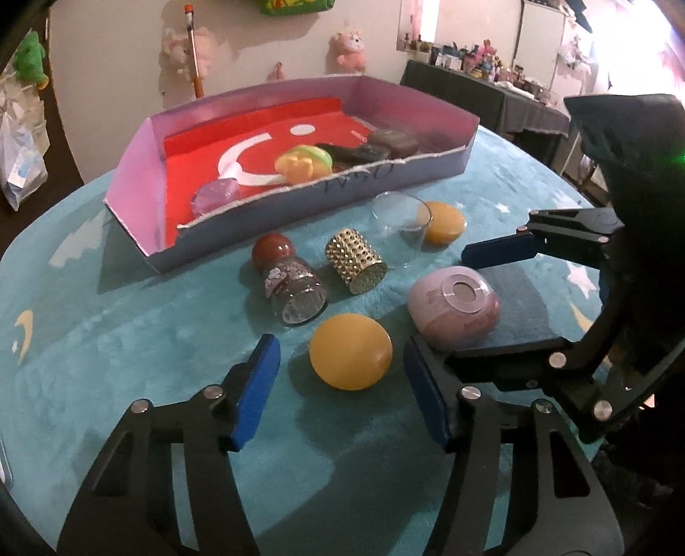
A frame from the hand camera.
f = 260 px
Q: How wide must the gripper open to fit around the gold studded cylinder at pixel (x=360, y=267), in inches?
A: 0.9 in
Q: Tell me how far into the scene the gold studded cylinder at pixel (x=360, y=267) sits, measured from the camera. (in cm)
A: 13.7 cm
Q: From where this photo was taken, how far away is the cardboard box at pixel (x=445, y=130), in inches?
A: 9.9 in
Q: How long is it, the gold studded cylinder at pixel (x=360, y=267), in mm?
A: 37 mm
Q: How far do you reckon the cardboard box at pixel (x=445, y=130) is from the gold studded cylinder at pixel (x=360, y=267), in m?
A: 0.224 m
